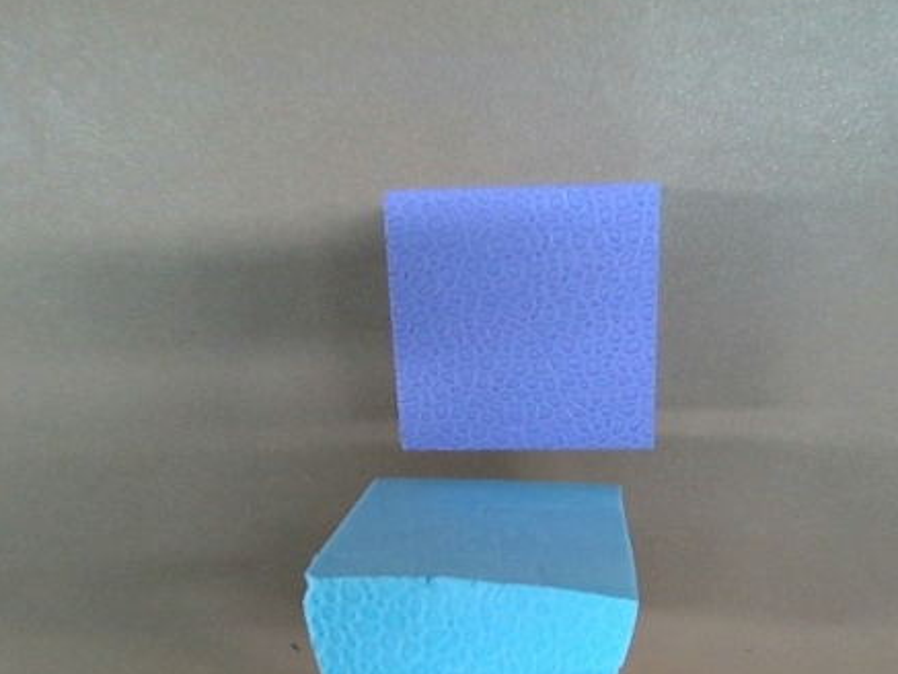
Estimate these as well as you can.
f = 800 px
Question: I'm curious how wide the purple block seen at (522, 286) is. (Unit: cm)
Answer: 5.9

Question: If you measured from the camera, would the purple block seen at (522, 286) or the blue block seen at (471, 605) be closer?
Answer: blue block

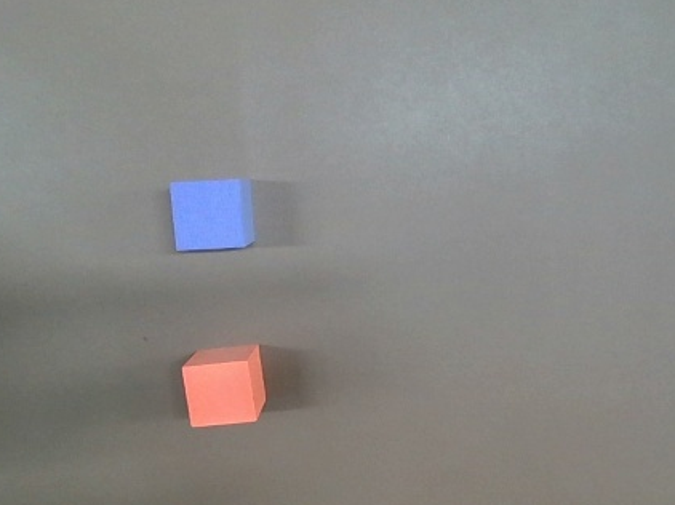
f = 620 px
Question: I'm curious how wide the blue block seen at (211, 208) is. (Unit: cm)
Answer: 6.8

